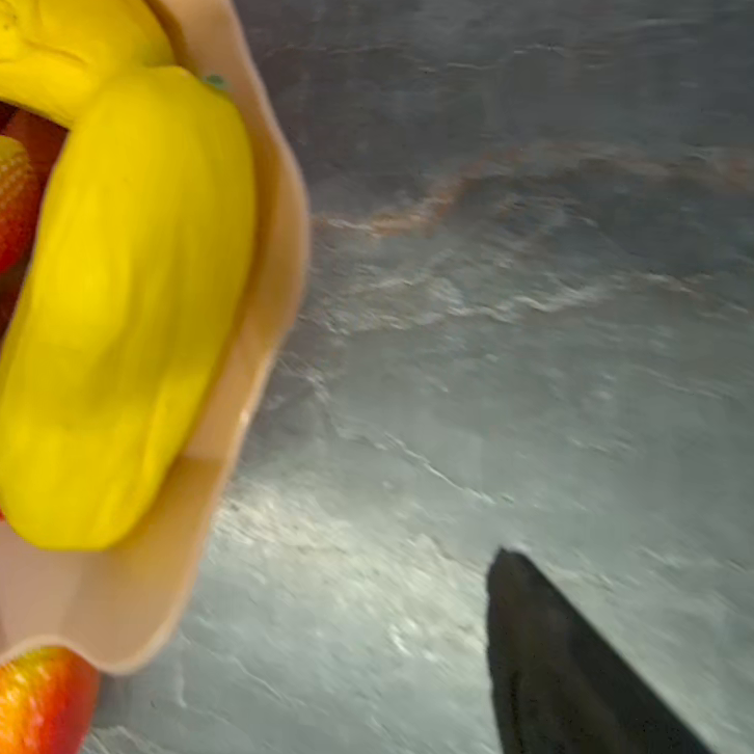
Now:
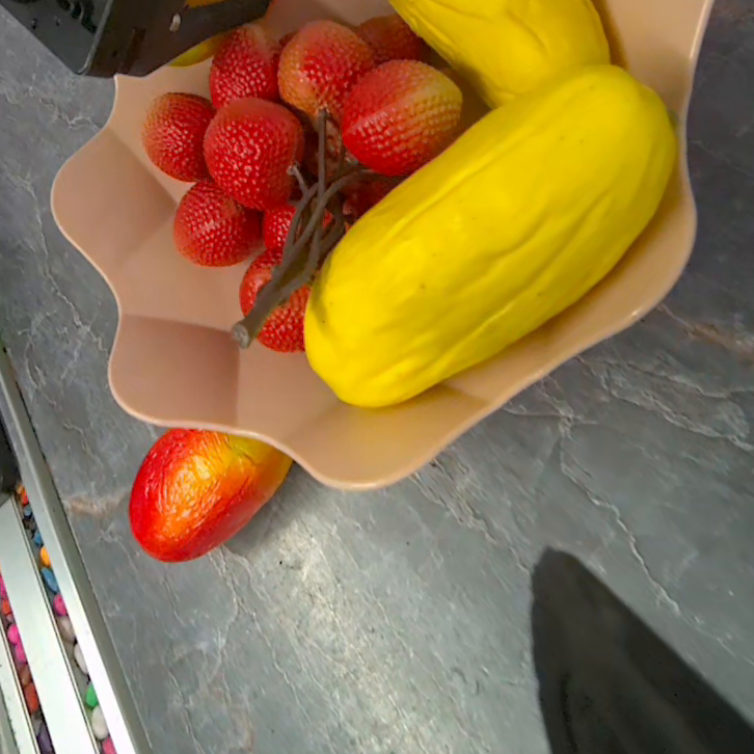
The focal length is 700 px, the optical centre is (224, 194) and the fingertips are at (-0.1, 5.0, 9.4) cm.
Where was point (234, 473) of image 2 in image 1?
[42, 680]
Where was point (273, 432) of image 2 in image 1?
[49, 627]
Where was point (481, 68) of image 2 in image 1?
[37, 104]
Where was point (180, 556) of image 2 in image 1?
out of view
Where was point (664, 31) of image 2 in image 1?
out of view
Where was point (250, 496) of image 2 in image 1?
[75, 696]
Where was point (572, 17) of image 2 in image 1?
[95, 9]
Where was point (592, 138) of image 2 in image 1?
[133, 172]
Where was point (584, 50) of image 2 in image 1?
[123, 40]
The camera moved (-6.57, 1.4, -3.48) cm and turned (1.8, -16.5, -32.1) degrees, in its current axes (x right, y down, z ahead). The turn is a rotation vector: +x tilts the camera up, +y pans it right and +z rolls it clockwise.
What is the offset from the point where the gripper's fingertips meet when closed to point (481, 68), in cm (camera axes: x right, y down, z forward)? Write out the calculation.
In image 1: (37, 104)
Lens distortion: small
Without the rotation = (37, 104) rotated by (-1.8, 16.5, 32.1) degrees = (301, 98)
Disparity in x = 301 - 481 = -180 px
Pixels from centre = 301 - 224 = 77 px
Depth = (focal length * move right - pixels from centre * move ahead) / disparity = (700 * (-6.57) - 77 * (-3.48)) / (-180) = (-4599 - (-267.96)) / (-180) = -4331.04 / (-180) = 24.1 cm
Right of the camera ~ 8.8 cm
Down from the camera ~ -4.1 cm
From the fingertips = (right, down, depth) - fingertips = (8.8, -4.1, 24.1) - (-0.1, 5.0, 9.4) = (8.9, -9.1, 14.7) cm
Between the fingers? no
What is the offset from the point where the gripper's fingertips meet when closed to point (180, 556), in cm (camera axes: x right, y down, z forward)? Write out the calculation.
In image 1: out of view, so can't triangulate
Estimated depth ~ 26.7 cm
Right of the camera ~ -1.7 cm
Down from the camera ~ 12.9 cm
From the fingertips = (right, down, depth) - fingertips = (-1.7, 12.9, 26.7) - (-0.1, 5.0, 9.4) = (-1.6, 7.9, 17.3) cm
Between the fingers? no
